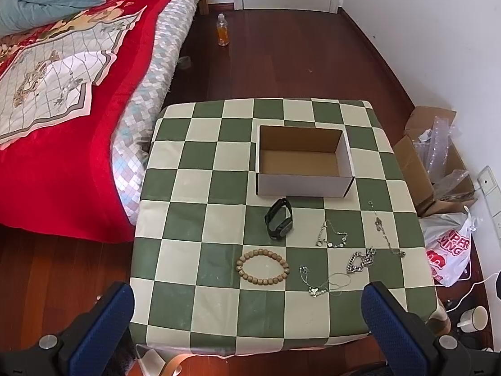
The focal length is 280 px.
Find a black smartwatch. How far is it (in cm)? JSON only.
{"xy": [278, 233], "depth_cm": 45.4}
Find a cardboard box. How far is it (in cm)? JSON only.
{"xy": [298, 162], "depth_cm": 55.3}
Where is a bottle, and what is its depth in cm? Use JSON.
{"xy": [222, 33], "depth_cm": 152.1}
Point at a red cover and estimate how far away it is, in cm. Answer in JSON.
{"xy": [50, 182], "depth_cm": 54.8}
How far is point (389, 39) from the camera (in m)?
1.293
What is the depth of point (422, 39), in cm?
97.4
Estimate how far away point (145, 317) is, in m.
0.403
